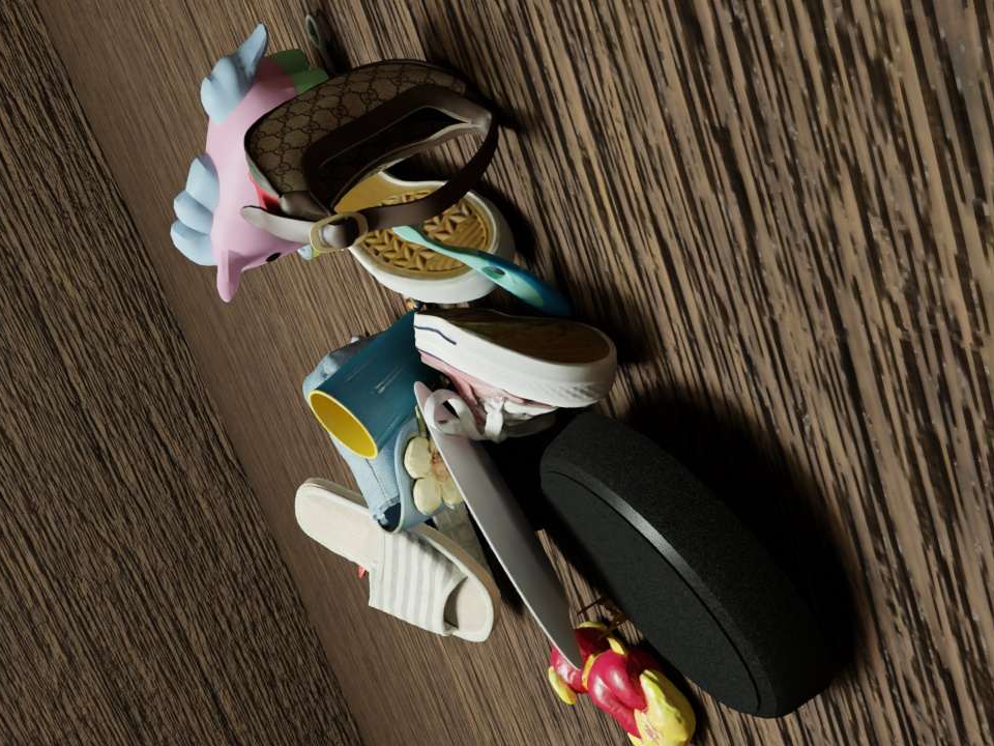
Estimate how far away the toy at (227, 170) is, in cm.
81.6
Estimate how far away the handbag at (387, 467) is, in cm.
90.6
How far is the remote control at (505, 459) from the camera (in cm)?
83.5
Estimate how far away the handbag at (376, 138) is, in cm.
59.0
